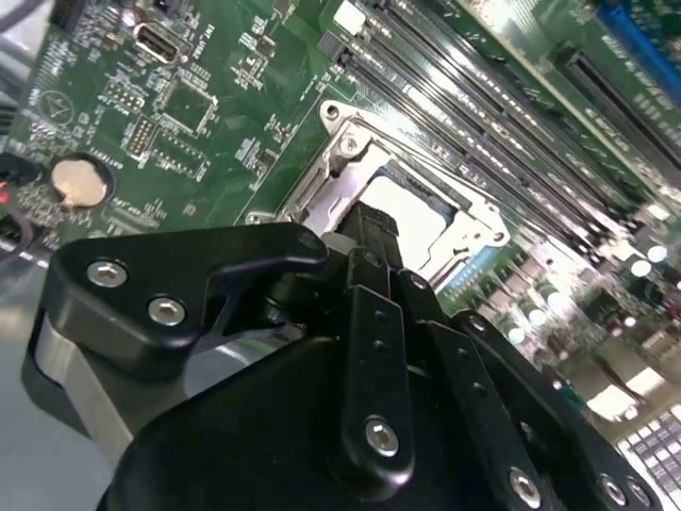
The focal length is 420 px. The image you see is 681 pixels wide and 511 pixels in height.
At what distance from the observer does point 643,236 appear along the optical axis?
0.180 meters

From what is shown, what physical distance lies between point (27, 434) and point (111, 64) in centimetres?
23.1

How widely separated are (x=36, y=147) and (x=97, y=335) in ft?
0.448

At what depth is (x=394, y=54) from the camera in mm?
153

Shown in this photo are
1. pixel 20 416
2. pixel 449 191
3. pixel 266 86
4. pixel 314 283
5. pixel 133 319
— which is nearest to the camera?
pixel 133 319

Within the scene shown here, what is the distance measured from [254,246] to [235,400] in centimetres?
4.3

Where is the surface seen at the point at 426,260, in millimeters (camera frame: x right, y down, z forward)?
(40, 4, 193)

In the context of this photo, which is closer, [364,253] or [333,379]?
[333,379]

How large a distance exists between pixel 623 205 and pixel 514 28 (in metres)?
0.092

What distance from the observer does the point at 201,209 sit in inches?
7.14

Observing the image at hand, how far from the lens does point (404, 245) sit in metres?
0.188

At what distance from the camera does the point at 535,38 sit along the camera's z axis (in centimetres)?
15.6

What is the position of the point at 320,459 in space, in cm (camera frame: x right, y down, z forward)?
(-0.3, 3.2, 6.4)

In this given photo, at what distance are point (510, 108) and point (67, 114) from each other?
0.563 feet

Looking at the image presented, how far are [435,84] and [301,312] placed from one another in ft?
0.339

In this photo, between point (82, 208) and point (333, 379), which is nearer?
point (333, 379)

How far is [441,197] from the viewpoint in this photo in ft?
0.591

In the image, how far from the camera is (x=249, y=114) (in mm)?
164

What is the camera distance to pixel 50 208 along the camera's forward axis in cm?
17.7

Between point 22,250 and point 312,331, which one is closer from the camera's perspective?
point 312,331

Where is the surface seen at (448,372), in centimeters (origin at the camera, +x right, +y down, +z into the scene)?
(2.3, 2.5, 8.7)

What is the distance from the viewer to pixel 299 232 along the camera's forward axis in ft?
0.385

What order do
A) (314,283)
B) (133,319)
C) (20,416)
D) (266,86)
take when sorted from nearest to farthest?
(133,319) → (314,283) → (266,86) → (20,416)
